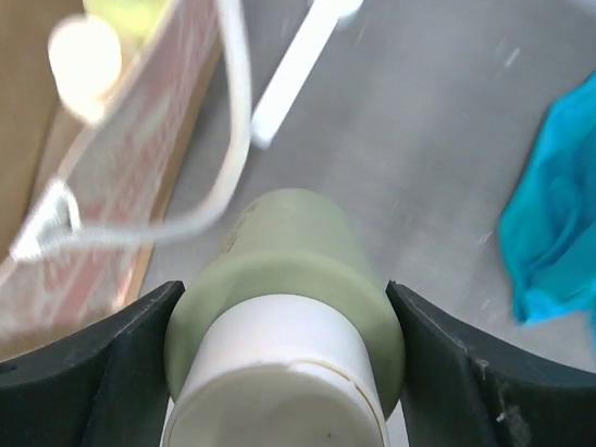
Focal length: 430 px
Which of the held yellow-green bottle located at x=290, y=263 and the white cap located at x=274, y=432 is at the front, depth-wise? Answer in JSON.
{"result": "white cap"}
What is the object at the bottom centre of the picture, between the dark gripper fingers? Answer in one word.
Bottle
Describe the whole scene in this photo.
A dark gripper holds a pale green container with a white cap above a grey surface. On the left is an open bag or box with a white strap, with a white and yellow-green item inside. A thin white object lies near the top, and a crumpled teal item that looks like fabric is at the right edge.
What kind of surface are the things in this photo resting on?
They are on a plain, smooth grey surface.
